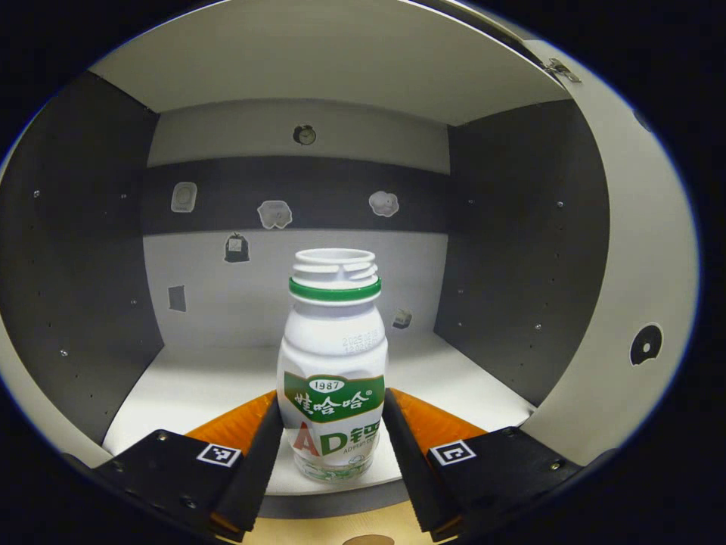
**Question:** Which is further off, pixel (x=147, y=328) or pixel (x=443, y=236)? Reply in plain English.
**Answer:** That would be pixel (x=443, y=236).

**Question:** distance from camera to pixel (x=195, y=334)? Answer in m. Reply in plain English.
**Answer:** The camera is 0.30 meters from pixel (x=195, y=334).

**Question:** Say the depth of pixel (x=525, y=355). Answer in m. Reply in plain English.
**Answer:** 0.24 meters or so.

